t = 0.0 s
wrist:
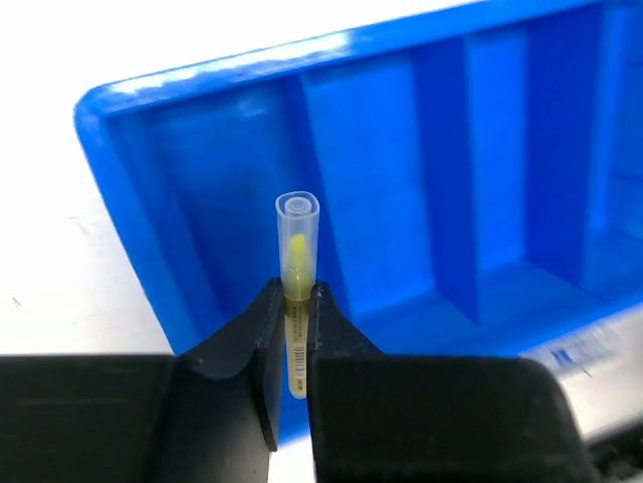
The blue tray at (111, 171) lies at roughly 15 cm from the camera.
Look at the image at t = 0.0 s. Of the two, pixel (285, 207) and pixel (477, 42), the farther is pixel (477, 42).
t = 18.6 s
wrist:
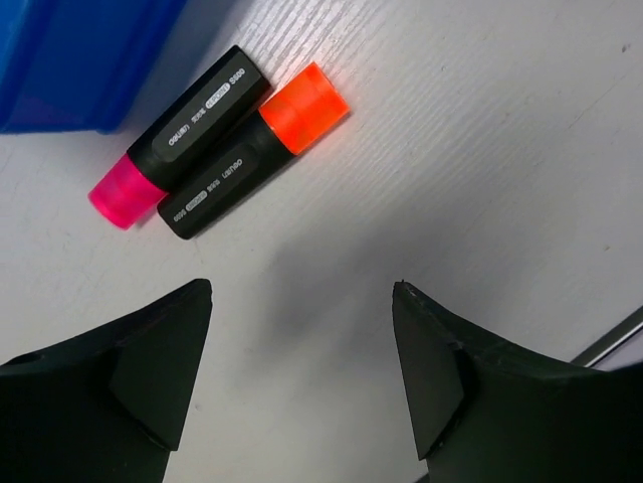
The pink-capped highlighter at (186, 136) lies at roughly 18 cm from the camera.
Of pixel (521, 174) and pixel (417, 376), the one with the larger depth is pixel (521, 174).
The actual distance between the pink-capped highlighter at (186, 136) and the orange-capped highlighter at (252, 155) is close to 3 cm.
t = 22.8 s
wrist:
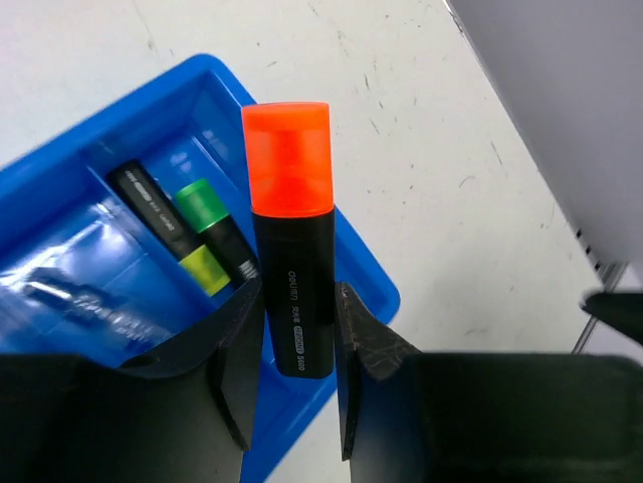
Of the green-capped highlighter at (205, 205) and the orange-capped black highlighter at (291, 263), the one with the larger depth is the green-capped highlighter.
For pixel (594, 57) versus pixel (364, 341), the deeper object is pixel (594, 57).
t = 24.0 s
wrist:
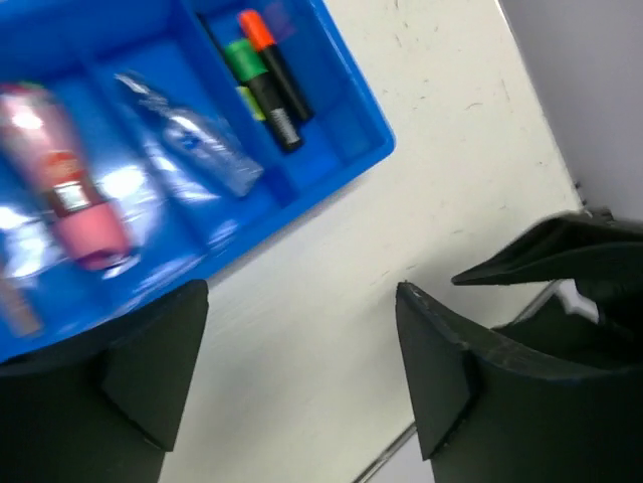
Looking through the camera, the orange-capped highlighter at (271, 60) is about 35 cm away.
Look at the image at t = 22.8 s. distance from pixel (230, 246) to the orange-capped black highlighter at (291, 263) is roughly 16 cm
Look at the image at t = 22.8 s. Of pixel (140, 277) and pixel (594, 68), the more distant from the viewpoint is pixel (594, 68).
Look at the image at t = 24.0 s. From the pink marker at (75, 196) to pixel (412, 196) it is 32 cm.
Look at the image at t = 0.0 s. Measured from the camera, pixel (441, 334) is 26 cm away.
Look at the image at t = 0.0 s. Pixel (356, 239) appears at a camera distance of 27 cm.
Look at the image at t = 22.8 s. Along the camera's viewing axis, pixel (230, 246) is 28 cm out.
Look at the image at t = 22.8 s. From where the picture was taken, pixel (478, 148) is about 44 cm away.
